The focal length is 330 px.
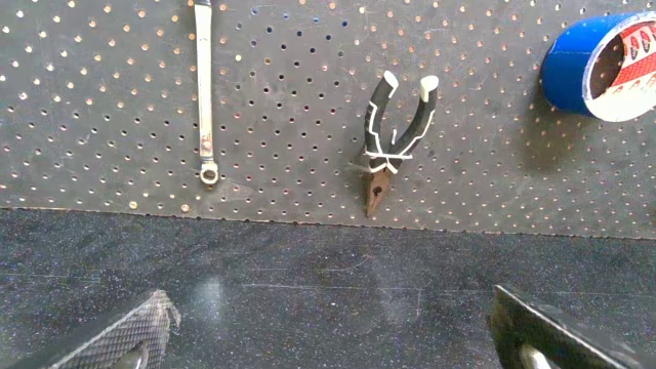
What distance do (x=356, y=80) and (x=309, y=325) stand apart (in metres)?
0.218

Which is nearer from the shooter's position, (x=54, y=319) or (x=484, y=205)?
(x=54, y=319)

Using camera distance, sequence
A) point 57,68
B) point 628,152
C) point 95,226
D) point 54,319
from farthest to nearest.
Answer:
1. point 628,152
2. point 95,226
3. point 57,68
4. point 54,319

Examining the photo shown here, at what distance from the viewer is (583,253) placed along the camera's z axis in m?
0.395

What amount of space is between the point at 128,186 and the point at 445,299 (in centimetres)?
32.7

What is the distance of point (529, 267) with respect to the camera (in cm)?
36.0

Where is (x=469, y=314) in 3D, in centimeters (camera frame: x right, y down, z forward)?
(13.2, 11.4, 29.4)

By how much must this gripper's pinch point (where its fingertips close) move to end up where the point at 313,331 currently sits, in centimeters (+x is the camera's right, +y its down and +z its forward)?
(-0.6, 7.8, 16.2)

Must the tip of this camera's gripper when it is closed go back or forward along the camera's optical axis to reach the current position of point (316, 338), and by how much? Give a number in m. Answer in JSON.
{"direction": "forward", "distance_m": 0.157}

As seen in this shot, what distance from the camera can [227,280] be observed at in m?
0.291

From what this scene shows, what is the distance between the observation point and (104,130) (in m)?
0.307

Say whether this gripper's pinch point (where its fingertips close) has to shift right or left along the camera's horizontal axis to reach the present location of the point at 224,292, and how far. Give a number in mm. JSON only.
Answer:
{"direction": "left", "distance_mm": 81}

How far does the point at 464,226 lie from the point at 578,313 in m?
0.134

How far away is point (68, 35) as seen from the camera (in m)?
0.270

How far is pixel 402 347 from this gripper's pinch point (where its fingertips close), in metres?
0.194

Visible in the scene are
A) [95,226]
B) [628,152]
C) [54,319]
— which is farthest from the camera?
[628,152]

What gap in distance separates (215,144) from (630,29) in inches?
14.59

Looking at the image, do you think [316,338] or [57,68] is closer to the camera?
[316,338]

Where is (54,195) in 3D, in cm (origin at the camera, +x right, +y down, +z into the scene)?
(-26.6, 1.0, 32.9)

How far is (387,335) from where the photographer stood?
0.264 meters

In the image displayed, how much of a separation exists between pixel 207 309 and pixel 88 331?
0.677ft

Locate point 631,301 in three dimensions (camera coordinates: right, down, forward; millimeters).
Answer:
(315, 118, 334)

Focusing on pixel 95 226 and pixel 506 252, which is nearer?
pixel 95 226

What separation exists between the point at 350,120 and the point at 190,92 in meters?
0.150

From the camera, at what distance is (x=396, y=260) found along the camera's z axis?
1.122ft

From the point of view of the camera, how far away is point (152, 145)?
317 millimetres

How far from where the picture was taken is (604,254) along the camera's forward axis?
1.308ft
